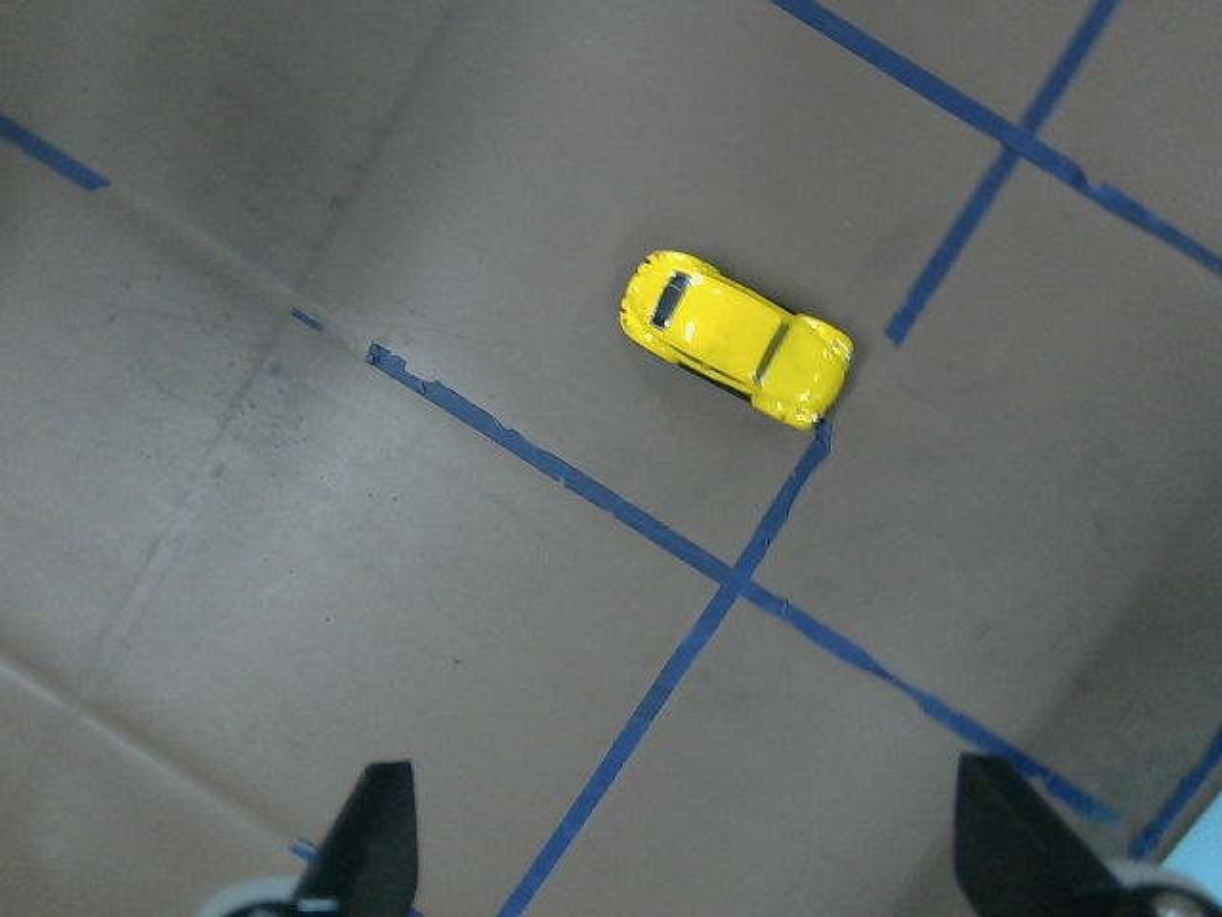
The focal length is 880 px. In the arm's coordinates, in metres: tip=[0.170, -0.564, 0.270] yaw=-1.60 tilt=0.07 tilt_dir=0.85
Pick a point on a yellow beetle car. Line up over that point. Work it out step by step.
Yellow beetle car: pixel (697, 319)
Where the gripper would land: (672, 550)
Gap right in the picture ≈ 0.013 m
Gap up in the picture ≈ 0.107 m
Picture right, in the arm's axes = (cos(yaw), sin(yaw)) = (cos(-1.60), sin(-1.60)) = (-0.029, -1.000)
Picture up, in the arm's axes = (-sin(yaw), cos(yaw)) = (1.000, -0.029)
Move = gap right · picture right + gap up · picture up = 0.013 · (-0.029, -1.000) + 0.107 · (1.000, -0.029) = (0.107, -0.016) m
New position = tip + move = (0.170, -0.564) + (0.107, -0.016) = (0.277, -0.580) m
Distance to move = √(0.107² + (-0.016)²) = 0.108 m
Lined up already (within 0.02 m)? 0.108 ≥ 0.02, so no
